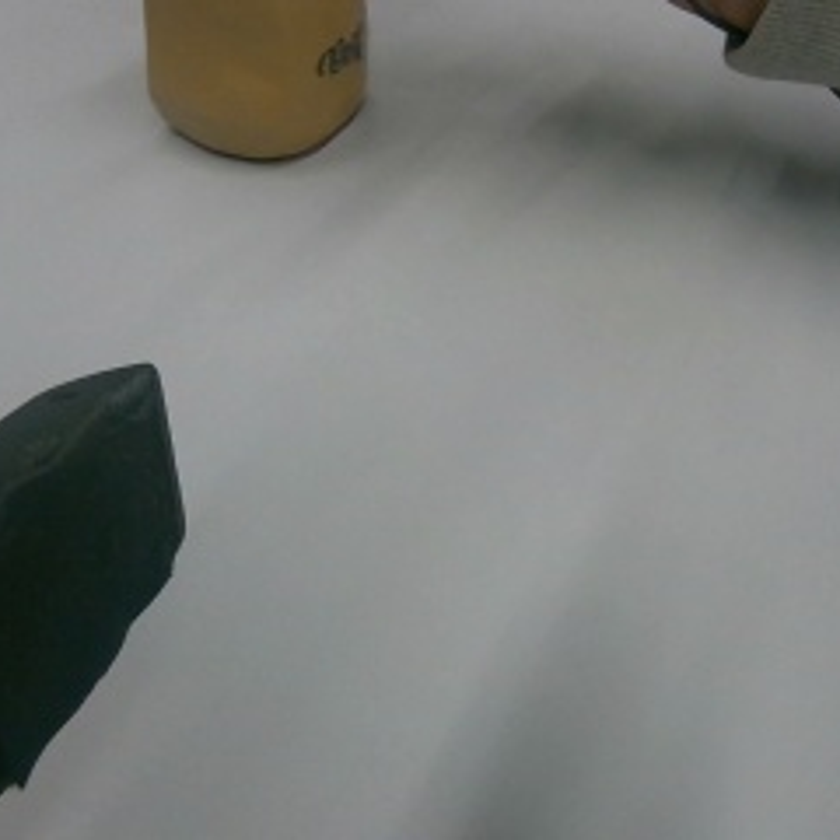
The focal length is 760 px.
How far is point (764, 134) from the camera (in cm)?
34.5
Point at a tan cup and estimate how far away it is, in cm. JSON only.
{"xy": [257, 61], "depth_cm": 25.0}
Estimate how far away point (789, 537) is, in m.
0.199
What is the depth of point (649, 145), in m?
0.325
